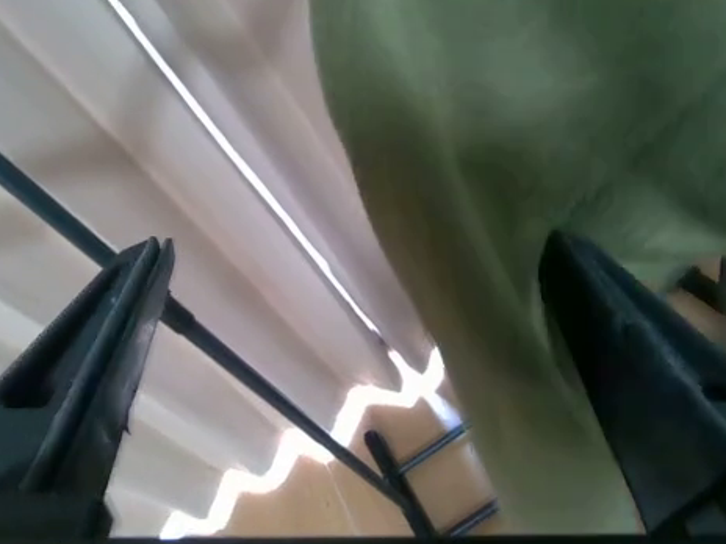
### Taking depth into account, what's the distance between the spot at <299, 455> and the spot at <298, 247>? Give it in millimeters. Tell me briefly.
The spot at <299, 455> and the spot at <298, 247> sit about 582mm from each other.

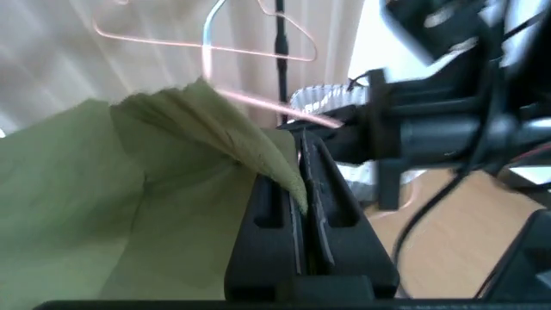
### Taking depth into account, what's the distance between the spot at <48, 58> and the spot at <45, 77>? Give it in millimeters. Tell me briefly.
The spot at <48, 58> and the spot at <45, 77> sit about 41mm from each other.

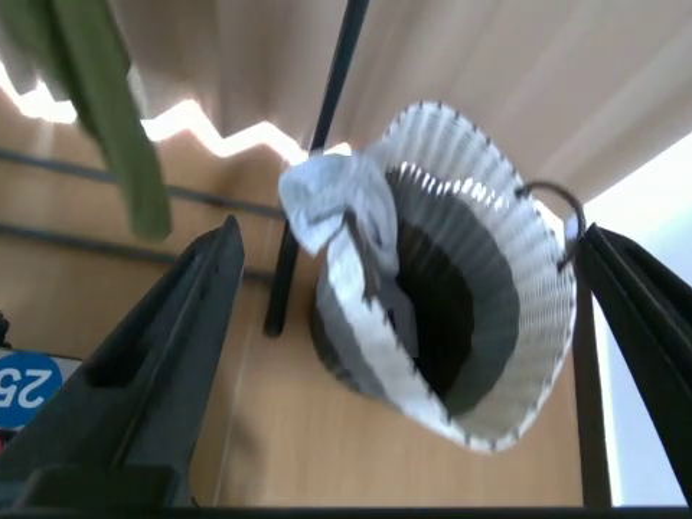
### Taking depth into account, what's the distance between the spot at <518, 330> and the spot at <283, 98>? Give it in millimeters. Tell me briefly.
The spot at <518, 330> and the spot at <283, 98> sit about 672mm from each other.

